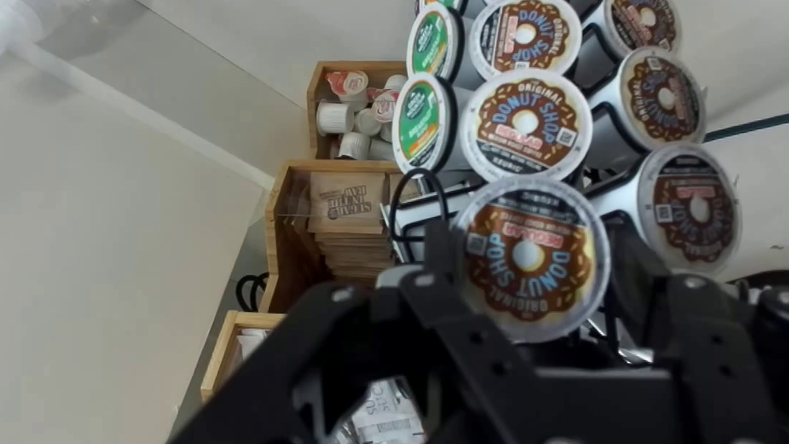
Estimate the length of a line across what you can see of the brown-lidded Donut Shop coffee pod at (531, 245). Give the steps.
Real size ~ 5.2 cm
Endpoints: (526, 174), (538, 343)
Apparent size = sqrt((538 - 526)**2 + (343 - 174)**2) = 169 px
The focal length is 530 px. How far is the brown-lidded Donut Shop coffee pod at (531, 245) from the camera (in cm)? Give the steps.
Distance = focal length * real size / apparent size = 530 * 5.2 / 169 = 16.3 cm
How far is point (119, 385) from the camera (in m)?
0.390
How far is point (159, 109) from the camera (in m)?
0.468
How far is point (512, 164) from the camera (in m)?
0.205
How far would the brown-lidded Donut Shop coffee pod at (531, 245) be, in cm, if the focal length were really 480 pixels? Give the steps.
Distance = focal length * real size / apparent size = 480 * 5.2 / 169 = 14.8 cm
